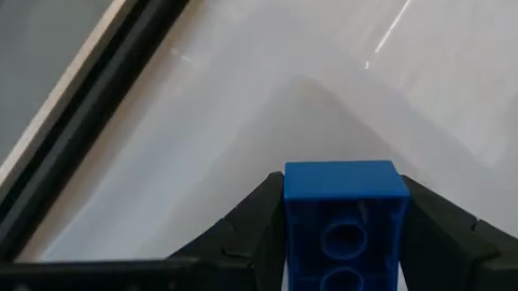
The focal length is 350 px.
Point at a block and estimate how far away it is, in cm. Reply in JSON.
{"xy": [345, 195], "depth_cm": 8.5}
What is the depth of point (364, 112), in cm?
18.8
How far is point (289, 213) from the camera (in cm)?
8.6
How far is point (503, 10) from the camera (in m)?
0.186
